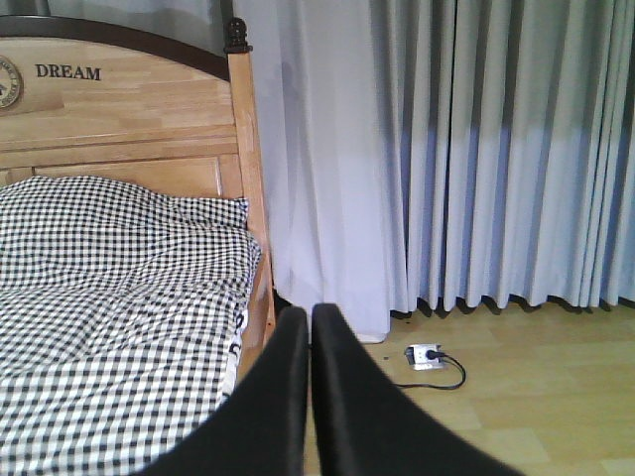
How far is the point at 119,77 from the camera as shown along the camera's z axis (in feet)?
4.806

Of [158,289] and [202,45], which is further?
[202,45]

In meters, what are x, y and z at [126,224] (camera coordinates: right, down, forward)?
(-0.505, 0.021, 1.383)

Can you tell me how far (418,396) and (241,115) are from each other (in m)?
1.018

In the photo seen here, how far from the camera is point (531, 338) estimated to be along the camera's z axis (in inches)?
70.30

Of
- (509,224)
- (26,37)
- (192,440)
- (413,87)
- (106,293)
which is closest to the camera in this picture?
(192,440)

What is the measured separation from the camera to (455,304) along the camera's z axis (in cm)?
202.1

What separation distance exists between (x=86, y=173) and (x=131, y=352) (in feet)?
2.926

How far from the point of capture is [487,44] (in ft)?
5.399

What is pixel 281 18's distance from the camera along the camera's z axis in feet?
5.063

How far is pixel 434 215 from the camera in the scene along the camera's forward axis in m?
1.813

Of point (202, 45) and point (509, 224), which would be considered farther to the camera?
point (509, 224)

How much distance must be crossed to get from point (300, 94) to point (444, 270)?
864 mm

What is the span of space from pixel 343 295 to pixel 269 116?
0.661 meters

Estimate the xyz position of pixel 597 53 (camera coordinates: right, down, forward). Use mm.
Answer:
(961, -545, 1650)

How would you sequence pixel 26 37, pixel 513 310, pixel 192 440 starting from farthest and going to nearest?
pixel 513 310 > pixel 26 37 > pixel 192 440

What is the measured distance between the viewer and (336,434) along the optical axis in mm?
71

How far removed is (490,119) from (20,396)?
1.560 metres

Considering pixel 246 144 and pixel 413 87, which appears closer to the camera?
pixel 246 144

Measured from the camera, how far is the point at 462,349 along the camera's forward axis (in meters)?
1.743

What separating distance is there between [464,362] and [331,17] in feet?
3.965

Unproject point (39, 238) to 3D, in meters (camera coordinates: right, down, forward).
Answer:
(-0.708, 0.056, 1.312)

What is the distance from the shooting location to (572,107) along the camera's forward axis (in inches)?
67.50
